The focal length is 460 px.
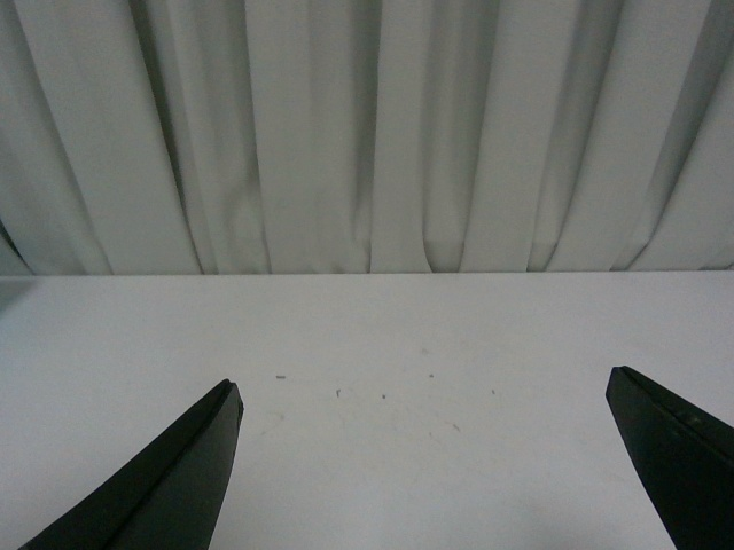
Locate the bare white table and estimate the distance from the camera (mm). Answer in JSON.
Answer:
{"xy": [379, 345], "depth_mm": 539}

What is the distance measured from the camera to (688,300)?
2.092 feet

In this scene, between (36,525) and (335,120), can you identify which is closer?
(36,525)

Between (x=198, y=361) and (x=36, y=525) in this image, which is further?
(x=198, y=361)

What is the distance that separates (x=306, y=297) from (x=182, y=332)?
0.536ft

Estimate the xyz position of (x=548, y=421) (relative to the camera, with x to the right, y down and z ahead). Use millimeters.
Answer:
(171, 133, 429)

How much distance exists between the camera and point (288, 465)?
1.271 ft

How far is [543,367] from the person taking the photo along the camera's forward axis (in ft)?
1.658

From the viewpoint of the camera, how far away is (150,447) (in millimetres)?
77

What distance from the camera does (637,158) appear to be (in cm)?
52.4

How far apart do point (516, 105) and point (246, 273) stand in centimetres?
38.4

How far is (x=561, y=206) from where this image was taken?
22.73 inches

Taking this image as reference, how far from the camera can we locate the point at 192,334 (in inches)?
22.41

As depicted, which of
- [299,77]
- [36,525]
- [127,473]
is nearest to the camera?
[127,473]

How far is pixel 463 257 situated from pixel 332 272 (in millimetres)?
168

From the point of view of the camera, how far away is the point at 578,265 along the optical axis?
59.7 centimetres

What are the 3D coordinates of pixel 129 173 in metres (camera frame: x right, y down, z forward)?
(-0.276, -0.124, 0.524)

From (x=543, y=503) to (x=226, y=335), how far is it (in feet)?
1.284
